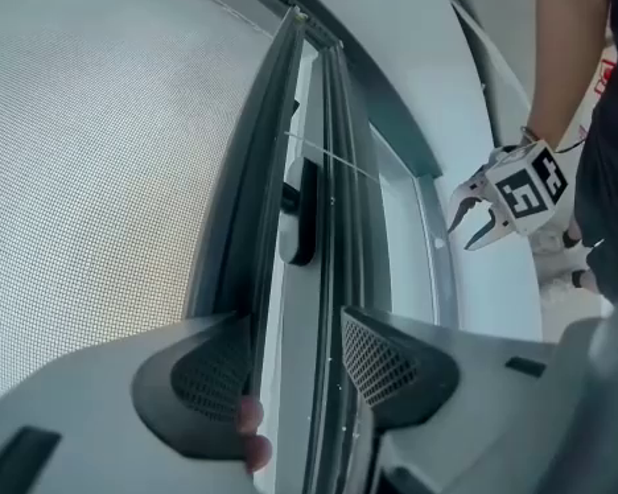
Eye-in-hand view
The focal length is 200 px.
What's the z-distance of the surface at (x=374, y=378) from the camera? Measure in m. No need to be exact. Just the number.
0.08
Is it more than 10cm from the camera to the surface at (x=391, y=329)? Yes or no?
No
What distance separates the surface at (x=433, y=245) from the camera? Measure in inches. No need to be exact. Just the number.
26
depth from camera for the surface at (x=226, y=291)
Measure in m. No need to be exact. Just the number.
0.10
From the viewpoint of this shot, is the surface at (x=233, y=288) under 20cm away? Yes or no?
Yes
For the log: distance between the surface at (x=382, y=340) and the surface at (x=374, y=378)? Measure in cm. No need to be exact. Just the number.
2
